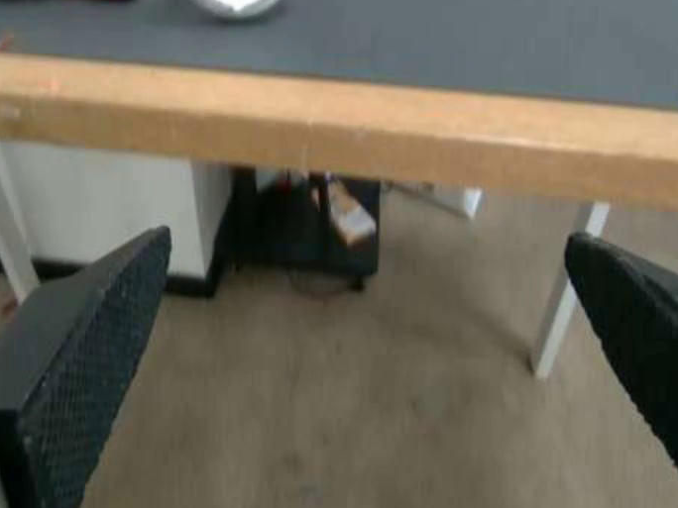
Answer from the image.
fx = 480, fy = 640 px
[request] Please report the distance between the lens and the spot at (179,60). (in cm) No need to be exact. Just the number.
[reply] 25
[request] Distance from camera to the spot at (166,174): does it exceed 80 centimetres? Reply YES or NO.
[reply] YES
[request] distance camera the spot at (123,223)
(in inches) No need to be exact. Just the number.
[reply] 43
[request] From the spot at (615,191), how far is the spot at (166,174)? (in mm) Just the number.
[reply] 960
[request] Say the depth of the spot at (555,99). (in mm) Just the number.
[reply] 236
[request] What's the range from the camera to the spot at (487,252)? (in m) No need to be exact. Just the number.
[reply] 1.35
